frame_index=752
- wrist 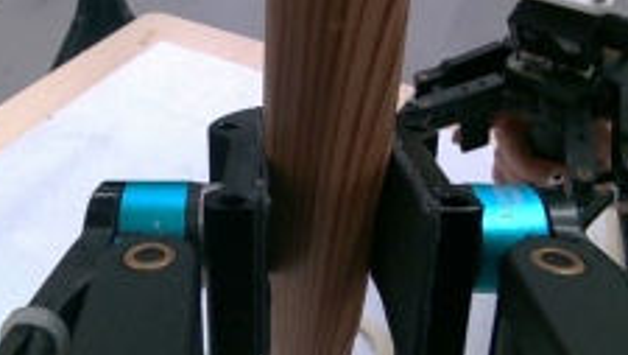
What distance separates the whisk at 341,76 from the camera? 8.1 cm
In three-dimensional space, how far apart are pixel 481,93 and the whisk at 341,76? 27.4 cm
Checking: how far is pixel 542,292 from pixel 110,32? 157.3 cm
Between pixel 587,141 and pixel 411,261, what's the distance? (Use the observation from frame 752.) 26.1 cm
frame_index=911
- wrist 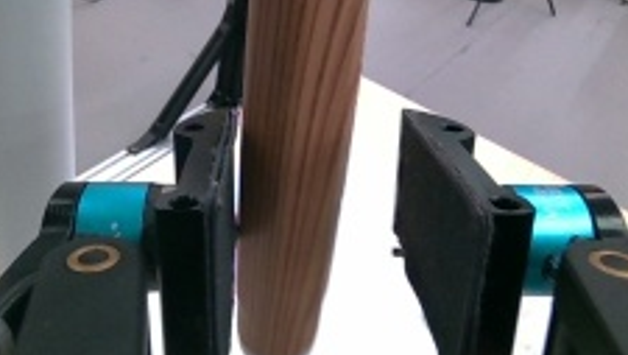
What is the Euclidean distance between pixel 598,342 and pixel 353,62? 4.5 cm
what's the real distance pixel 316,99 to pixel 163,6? 220.0 cm
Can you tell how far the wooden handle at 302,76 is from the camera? 8.5 cm
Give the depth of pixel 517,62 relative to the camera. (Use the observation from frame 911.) 238.0 cm
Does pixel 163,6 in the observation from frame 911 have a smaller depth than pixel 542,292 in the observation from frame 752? Nope
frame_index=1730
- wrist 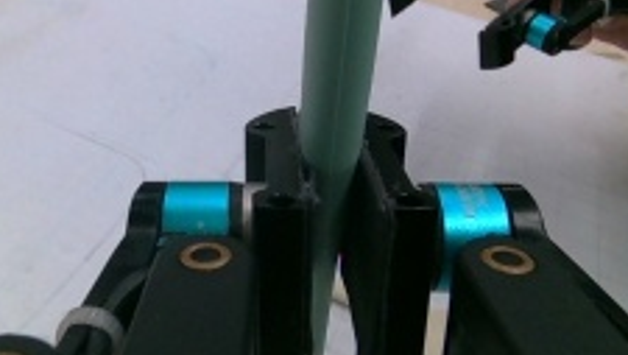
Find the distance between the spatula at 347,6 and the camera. 8.1 cm
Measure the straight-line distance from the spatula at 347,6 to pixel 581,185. 37.4 cm
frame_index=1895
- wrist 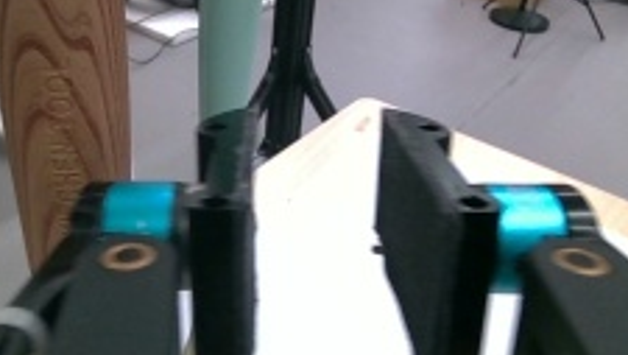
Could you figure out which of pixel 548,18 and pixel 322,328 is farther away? Pixel 548,18
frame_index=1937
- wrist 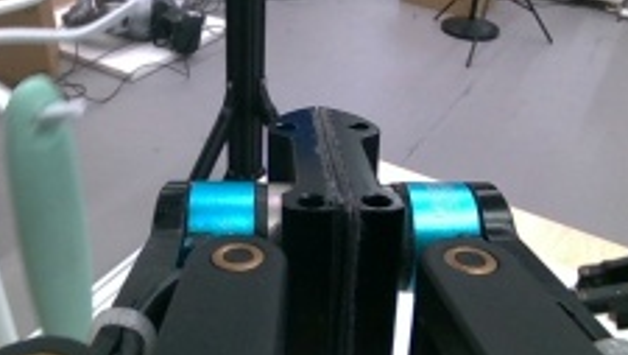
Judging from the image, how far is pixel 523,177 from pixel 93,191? 131.9 cm
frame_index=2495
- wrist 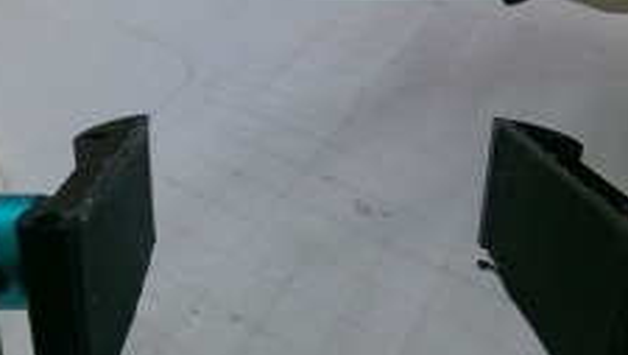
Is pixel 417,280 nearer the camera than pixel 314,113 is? Yep
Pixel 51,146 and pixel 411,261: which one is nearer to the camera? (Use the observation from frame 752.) Pixel 411,261
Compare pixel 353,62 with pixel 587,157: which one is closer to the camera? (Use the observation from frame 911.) Pixel 353,62
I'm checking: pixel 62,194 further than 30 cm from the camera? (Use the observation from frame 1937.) Nope
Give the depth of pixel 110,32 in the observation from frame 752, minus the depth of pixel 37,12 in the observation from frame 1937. -63.2 cm
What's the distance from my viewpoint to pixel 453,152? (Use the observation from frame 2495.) 28.5 cm
